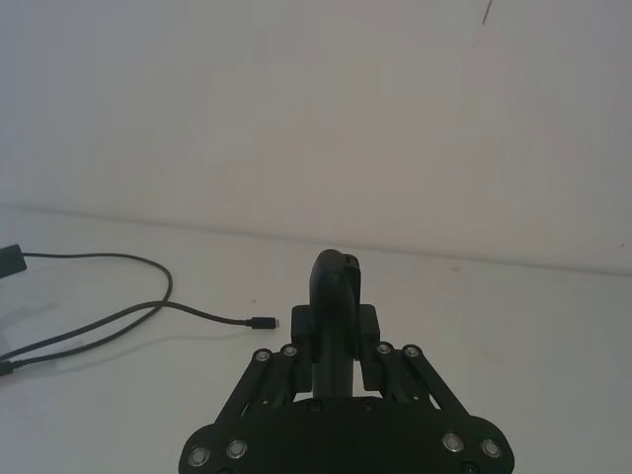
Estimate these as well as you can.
The 3D distance between the spot at (18, 167) and the spot at (118, 259) comes to 31 cm.
The camera is separated from the spot at (534, 29) by 40 cm.
The spot at (221, 91) and the spot at (242, 317) sit about 30 cm from each other.
Between the spot at (249, 56) and the spot at (117, 379), the distance is 39 cm.
Between the spot at (118, 259) and the spot at (242, 317), the one that lies farther from the camera is the spot at (118, 259).
